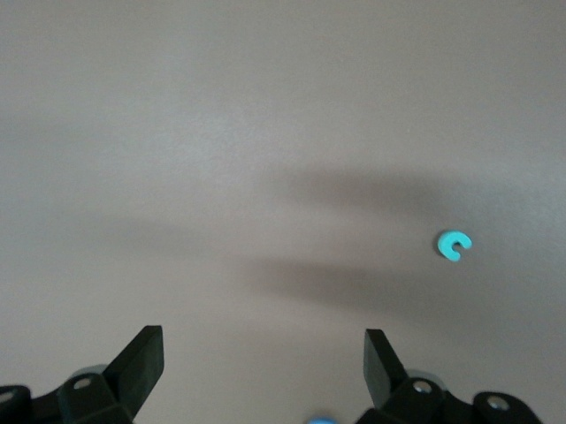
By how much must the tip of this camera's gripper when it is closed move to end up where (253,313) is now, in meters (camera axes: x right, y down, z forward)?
(-0.020, 0.028, 0.154)

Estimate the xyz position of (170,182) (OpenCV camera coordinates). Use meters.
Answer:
(-0.105, -0.030, 0.310)

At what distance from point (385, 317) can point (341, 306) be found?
0.04m

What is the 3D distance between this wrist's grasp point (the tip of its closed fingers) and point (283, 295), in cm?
15.1

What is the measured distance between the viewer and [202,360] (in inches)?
12.93

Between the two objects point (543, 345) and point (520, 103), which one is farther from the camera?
point (543, 345)

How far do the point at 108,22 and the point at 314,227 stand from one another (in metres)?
0.25

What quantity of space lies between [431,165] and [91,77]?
1.011ft

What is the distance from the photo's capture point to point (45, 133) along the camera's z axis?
1.026 feet

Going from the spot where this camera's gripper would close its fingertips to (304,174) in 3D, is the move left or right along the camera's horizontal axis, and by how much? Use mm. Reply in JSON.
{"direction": "right", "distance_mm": 27}

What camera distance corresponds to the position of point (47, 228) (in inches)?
12.76

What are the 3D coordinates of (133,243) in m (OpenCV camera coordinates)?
(-0.143, 0.026, 0.319)

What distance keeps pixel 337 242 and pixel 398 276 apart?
62mm

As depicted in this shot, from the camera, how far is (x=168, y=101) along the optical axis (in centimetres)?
30.1

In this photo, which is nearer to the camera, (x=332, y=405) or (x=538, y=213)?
(x=538, y=213)

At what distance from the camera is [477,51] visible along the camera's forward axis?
0.28 m

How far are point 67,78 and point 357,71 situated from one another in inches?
10.12

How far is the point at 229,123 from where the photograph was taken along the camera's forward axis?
299 mm

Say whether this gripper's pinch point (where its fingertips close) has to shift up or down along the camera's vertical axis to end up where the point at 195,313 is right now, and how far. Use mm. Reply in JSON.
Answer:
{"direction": "down", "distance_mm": 30}

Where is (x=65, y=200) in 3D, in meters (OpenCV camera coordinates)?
(-0.207, -0.015, 0.319)

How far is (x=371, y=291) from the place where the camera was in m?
0.31

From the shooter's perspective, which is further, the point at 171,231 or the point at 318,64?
the point at 171,231

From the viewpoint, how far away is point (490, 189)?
28.9 cm

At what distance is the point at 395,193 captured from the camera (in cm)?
29.5
